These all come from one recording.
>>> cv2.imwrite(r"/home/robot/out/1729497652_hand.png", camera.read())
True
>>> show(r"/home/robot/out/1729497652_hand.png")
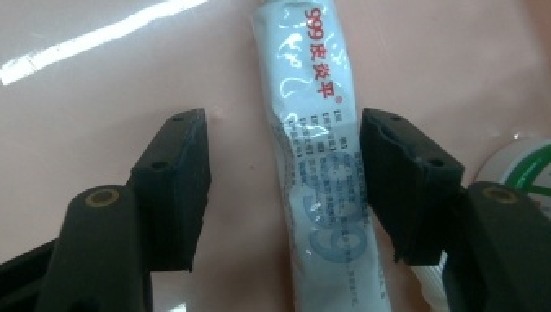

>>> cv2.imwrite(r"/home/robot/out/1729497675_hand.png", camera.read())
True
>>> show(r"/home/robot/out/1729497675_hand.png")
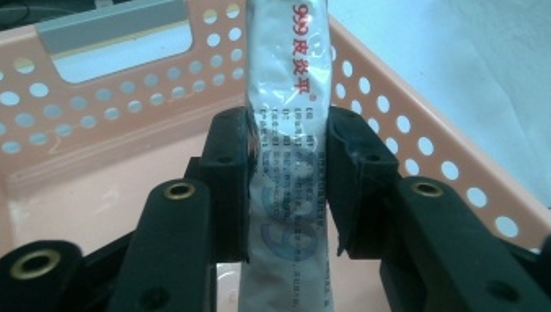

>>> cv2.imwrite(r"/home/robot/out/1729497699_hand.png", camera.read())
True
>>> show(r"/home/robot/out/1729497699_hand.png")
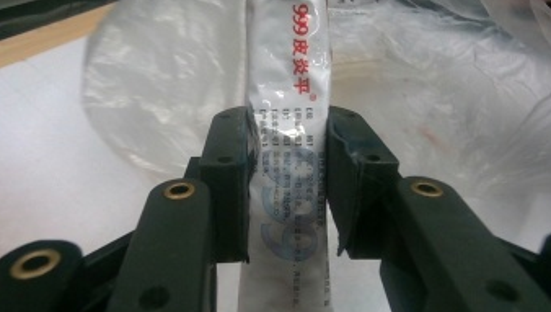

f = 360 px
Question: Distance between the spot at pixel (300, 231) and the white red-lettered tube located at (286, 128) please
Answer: About 2.8 cm apart.

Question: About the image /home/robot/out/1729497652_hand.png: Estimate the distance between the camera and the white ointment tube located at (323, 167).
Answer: Close to 9.3 cm.

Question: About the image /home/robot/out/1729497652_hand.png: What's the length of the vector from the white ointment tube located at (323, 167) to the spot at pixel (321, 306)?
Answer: Straight line: 3.7 cm.

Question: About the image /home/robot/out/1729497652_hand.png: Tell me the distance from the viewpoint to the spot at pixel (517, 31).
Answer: Close to 11.0 cm.

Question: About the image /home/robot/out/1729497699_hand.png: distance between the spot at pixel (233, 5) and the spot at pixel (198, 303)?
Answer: Looks like 17.7 cm.

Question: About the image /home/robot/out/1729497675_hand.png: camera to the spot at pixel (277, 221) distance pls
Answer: 9.8 cm.

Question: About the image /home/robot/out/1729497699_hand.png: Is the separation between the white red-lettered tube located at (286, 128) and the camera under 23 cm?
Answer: Yes

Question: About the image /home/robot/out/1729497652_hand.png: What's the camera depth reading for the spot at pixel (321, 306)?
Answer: 9.4 cm.

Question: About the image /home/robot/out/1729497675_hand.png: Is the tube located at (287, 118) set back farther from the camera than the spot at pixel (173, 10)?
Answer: No

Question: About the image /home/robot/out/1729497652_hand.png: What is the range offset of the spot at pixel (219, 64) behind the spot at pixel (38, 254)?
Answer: That's about 3.9 cm.

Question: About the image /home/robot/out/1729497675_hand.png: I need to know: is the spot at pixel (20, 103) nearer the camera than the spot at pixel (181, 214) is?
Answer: No

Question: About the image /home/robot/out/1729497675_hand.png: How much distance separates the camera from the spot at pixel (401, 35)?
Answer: The spot at pixel (401, 35) sits about 32.9 cm away.

